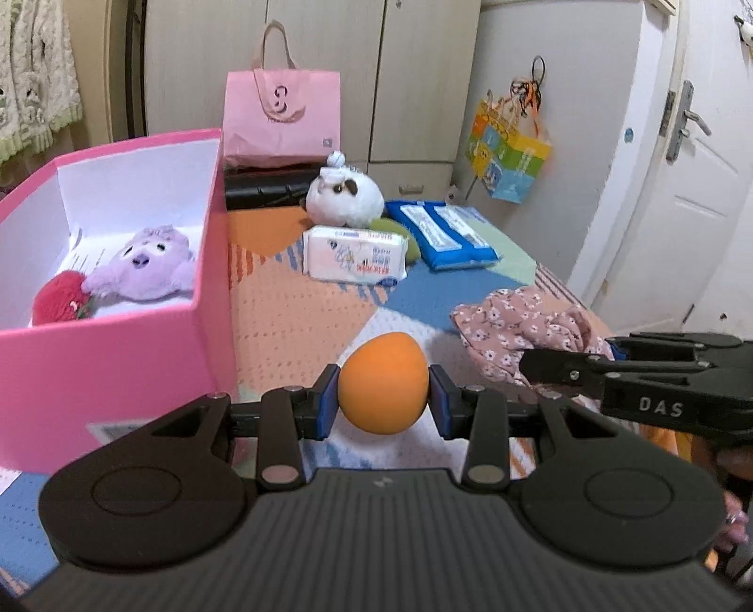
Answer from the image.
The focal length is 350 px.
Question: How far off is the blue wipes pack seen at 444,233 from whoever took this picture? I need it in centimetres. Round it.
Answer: 36 centimetres

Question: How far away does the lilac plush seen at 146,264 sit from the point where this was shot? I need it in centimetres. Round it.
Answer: 23 centimetres

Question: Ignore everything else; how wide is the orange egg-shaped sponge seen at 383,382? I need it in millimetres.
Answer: 35 millimetres

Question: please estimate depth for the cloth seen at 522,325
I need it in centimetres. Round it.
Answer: 19 centimetres

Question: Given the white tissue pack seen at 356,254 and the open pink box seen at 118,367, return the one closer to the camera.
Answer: the open pink box

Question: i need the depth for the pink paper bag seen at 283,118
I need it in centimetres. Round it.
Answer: 81 centimetres

